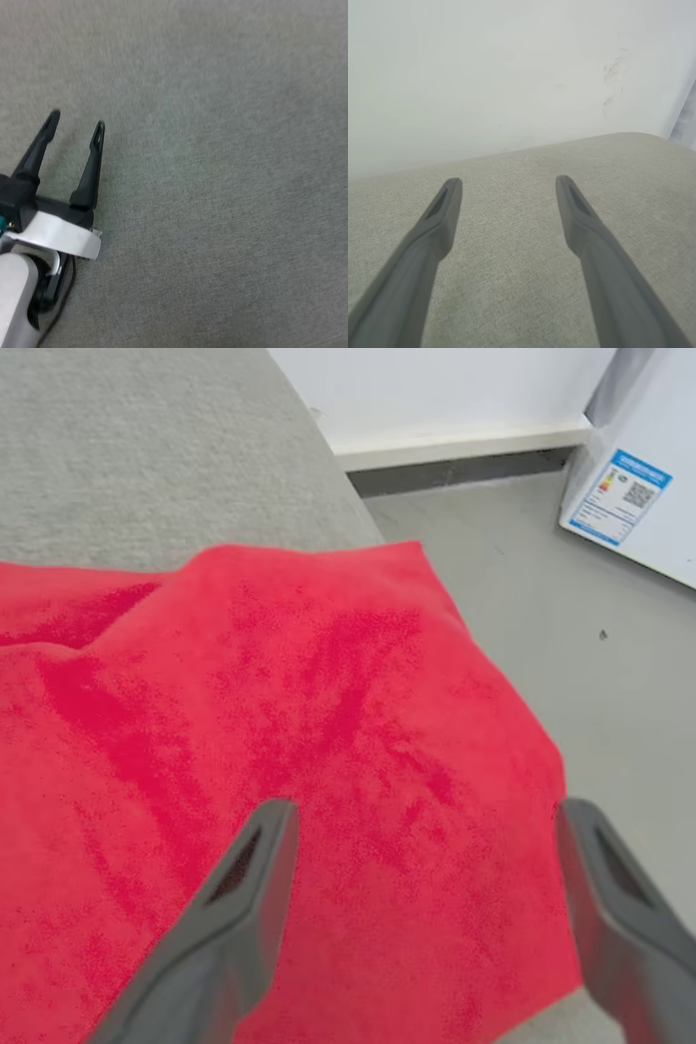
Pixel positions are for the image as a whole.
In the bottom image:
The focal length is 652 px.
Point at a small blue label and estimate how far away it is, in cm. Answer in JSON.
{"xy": [621, 498], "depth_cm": 85.1}
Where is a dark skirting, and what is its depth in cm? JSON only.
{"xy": [458, 469], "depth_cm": 84.0}
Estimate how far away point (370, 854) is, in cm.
16.1
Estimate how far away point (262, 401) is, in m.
0.283
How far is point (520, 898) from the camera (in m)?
0.167
